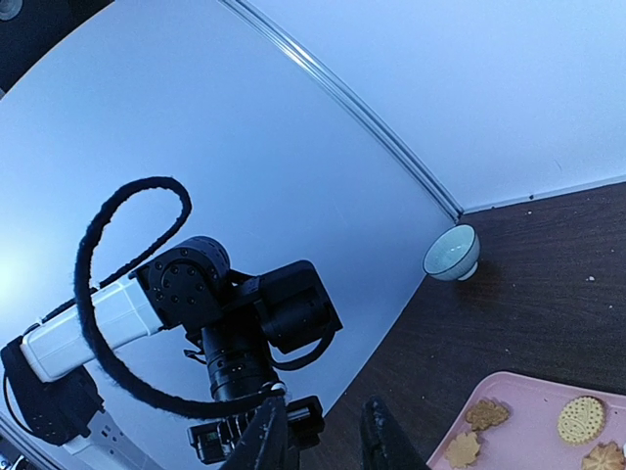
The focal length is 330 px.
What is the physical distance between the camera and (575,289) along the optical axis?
323 millimetres

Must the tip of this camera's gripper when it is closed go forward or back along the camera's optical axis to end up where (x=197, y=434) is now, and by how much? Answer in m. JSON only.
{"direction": "forward", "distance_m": 0.101}

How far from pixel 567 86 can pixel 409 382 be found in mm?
495

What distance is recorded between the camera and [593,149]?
1.227 ft

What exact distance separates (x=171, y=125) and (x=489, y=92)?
1.860 feet

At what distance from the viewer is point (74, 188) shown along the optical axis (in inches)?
19.60

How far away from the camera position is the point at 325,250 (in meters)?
0.648

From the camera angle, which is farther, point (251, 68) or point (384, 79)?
point (251, 68)

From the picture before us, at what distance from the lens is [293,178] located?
25.24 inches

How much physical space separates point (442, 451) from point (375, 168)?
55.8cm

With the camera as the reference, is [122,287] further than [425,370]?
No

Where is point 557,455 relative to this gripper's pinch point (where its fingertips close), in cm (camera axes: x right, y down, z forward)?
(22.0, 15.2, 11.1)

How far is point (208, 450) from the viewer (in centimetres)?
18.5

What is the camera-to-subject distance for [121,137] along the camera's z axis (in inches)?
21.06

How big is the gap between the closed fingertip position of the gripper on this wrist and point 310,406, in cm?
14.9

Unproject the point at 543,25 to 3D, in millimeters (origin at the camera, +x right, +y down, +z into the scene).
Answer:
(292, -268, 303)

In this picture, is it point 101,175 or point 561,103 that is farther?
point 101,175

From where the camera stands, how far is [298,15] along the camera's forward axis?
1.903 ft

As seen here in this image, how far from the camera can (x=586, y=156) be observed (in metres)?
0.392

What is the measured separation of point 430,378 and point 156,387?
1.550 feet

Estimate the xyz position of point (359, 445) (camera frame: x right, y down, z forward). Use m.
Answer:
(0.063, 0.320, 0.430)

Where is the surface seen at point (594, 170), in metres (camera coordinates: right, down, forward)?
(0.443, -0.099, 0.397)

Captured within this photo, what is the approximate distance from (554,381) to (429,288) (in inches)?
13.44

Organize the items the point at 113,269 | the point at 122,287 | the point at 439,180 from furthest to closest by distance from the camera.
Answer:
the point at 439,180 → the point at 113,269 → the point at 122,287

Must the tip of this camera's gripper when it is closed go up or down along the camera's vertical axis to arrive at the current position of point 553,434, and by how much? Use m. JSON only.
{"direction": "down", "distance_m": 0.140}

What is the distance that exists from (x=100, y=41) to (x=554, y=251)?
927mm

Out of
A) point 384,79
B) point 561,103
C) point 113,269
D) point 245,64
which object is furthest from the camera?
point 245,64
